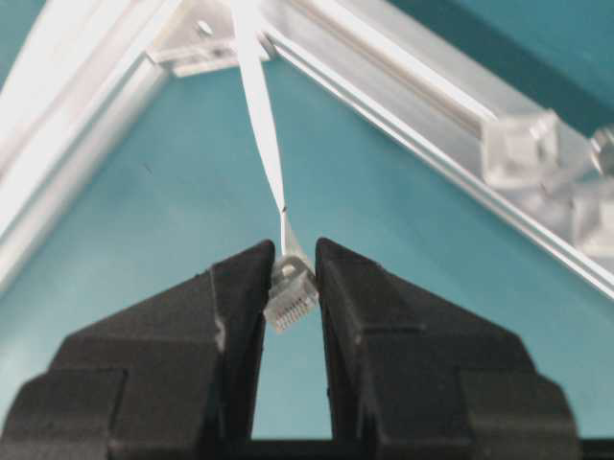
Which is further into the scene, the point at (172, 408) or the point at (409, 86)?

The point at (409, 86)

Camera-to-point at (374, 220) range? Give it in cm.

21.7 cm

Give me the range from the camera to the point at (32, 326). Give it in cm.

23.8 cm

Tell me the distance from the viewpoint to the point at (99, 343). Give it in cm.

8.1 cm

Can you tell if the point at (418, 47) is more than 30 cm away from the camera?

No

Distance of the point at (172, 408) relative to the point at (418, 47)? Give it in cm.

14.5 cm

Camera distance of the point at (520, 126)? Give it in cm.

17.5 cm

